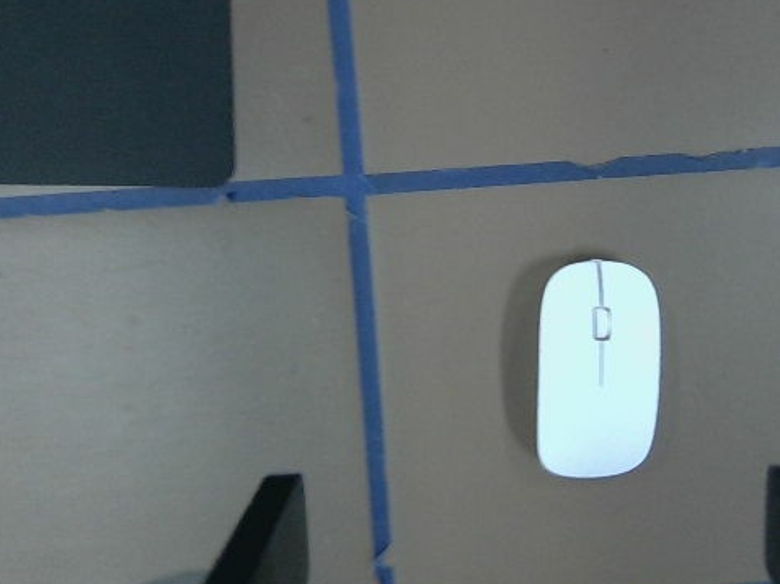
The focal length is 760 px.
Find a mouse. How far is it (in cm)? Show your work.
Pixel: (599, 307)
Opposite edges: (539, 368), (660, 368)
Apparent size = 660 - 539 = 121 px
Actual size ~ 5.8 cm
Distance = focal length * actual size / apparent size = 760 * 5.8 / 121 = 36.4 cm
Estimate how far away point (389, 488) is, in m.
0.394
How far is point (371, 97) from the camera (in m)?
0.352
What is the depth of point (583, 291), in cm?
35.8
